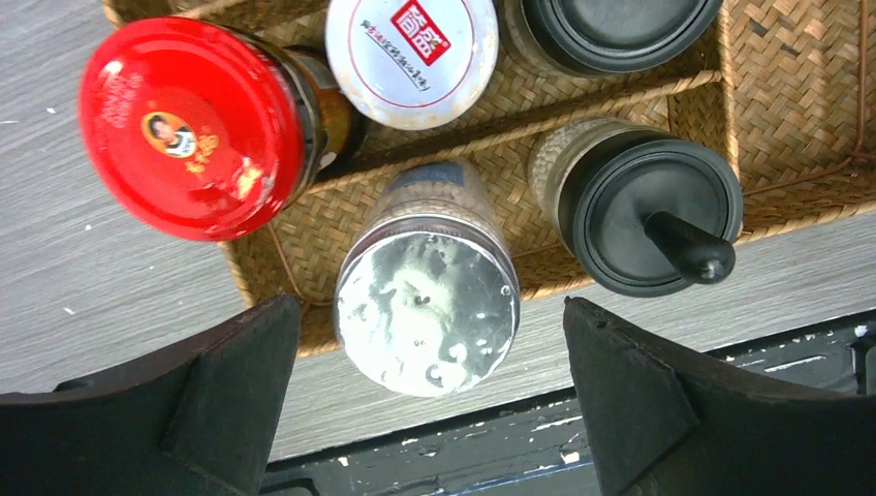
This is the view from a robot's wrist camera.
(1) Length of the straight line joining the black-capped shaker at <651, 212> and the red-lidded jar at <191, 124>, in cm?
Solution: 15.2 centimetres.
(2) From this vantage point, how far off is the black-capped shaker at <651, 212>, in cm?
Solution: 15.9 centimetres.
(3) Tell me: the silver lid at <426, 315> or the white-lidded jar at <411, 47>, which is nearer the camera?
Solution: The silver lid.
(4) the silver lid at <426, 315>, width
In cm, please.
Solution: 5.4 centimetres.
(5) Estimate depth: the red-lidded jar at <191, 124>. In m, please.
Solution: 0.128 metres.
